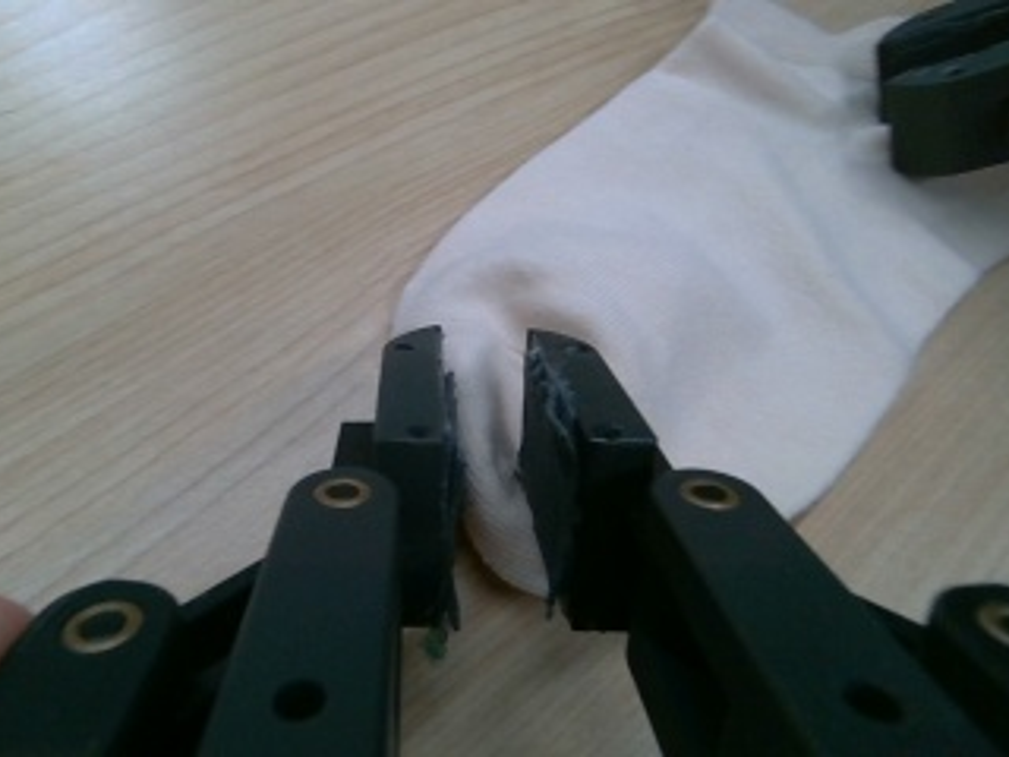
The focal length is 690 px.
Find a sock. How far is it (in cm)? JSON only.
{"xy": [711, 238], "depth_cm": 12.7}
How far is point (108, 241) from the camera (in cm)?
11.9
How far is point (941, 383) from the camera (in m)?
0.132
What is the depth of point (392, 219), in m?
0.131
